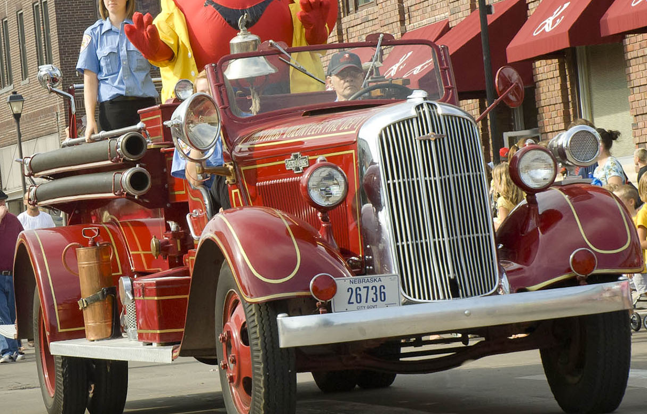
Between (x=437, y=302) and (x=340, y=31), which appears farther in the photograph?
(x=340, y=31)

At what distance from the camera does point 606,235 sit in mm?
7597

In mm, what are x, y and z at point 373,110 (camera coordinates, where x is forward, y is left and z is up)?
(7704, -267, 517)

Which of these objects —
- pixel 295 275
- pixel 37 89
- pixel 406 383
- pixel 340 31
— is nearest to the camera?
pixel 295 275

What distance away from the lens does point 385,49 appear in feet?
29.8

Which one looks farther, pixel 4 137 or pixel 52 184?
pixel 4 137

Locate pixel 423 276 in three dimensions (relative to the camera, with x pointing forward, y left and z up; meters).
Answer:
(7.32, -0.51, -0.35)

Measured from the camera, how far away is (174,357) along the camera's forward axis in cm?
824

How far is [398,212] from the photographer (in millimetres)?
7345

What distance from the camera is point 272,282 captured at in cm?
707

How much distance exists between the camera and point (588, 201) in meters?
7.80

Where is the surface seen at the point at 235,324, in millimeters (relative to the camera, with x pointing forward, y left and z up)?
(7505, 454, -609)

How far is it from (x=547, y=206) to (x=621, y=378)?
39.4 inches

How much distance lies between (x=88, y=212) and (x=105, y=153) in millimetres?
1132

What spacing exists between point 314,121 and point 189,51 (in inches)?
85.7

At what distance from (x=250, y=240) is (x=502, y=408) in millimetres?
2297

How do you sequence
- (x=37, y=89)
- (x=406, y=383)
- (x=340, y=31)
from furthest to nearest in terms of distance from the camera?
(x=37, y=89)
(x=340, y=31)
(x=406, y=383)

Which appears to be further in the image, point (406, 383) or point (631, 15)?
point (631, 15)

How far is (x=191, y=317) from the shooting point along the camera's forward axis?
8.19 meters

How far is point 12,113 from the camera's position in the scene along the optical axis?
41.2 metres

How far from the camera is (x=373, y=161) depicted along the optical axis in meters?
7.40

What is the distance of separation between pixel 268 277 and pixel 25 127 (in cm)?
3600

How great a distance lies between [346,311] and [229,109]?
6.79 ft
